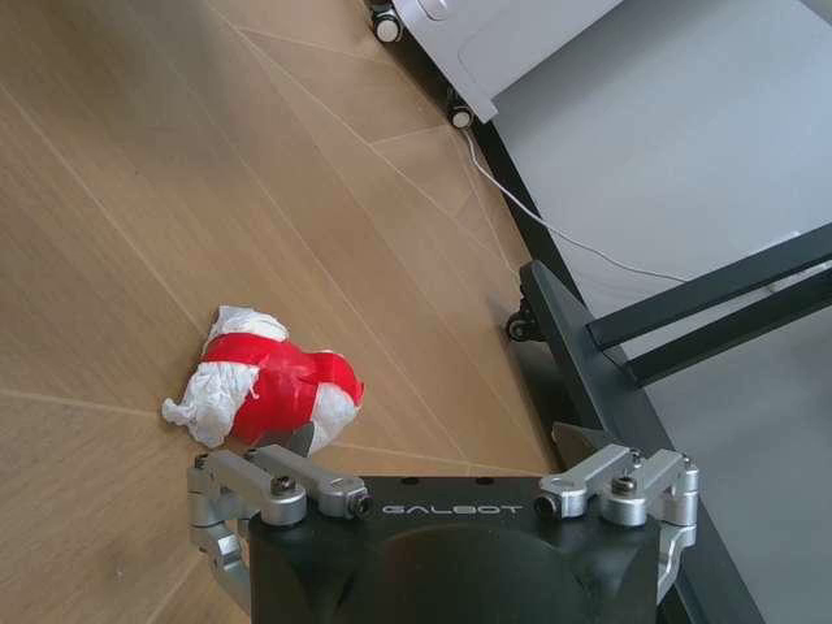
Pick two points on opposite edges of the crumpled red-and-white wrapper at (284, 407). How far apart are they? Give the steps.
Real span ≈ 7.4 cm
Opposite edges: (198, 359), (336, 436)
Span in pixels = √((336 - 198)² + (436 - 359)²) = 158 px
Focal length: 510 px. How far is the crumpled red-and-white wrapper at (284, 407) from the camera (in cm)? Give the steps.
Depth = focal length × real span / span in pixels = 510 × 7.4 / 158 = 23.9 cm
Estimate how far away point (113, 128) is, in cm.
29.0
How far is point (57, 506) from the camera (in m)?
0.178
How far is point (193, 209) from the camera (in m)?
0.312
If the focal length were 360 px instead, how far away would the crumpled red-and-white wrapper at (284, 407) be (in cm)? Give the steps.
Depth = focal length × real span / span in pixels = 360 × 7.4 / 158 = 16.9 cm
